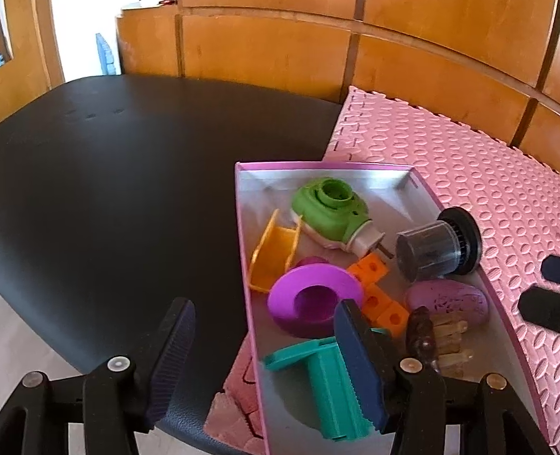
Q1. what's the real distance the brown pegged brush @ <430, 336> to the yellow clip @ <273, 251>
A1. 0.117 m

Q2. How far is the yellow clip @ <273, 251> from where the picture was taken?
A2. 0.212 m

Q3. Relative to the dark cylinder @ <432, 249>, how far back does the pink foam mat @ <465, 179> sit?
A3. 0.162 m

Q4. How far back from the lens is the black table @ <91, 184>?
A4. 0.341 m

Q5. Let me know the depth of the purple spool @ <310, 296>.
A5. 0.184 m

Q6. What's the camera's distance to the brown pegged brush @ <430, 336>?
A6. 0.145 m

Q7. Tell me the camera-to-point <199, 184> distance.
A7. 0.348 m

